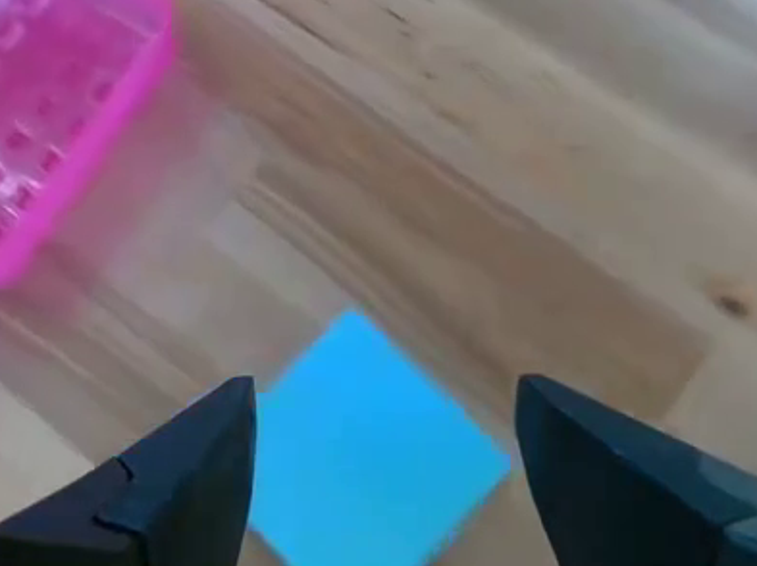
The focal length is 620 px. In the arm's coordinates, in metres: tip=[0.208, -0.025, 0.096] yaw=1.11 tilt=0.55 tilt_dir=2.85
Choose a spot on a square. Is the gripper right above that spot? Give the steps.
Square: at (374, 470)
Going straight down, the gripper lands at: (397, 406)
Error right in the image ≈ -0.008 m
Error up in the image ≈ -0.021 m
Image right, in the arm's axes = (cos(yaw), sin(yaw)) = (cos(1.11), sin(1.11)) = (0.445, 0.896)
Image up, in the arm's axes = (-sin(yaw), cos(yaw)) = (-0.896, 0.445)
Move = error right × image right + error up × image up = -0.008 × (0.445, 0.896) + (-0.021) × (-0.896, 0.445) = (0.015, -0.017) m
New position = tip + move = (0.208, -0.025) + (0.015, -0.017) = (0.223, -0.042) m
Distance to move = √(0.015² + (-0.017)²) = 0.023 m
Lined up (within 0.02 m)? 0.023 ≥ 0.02, so no
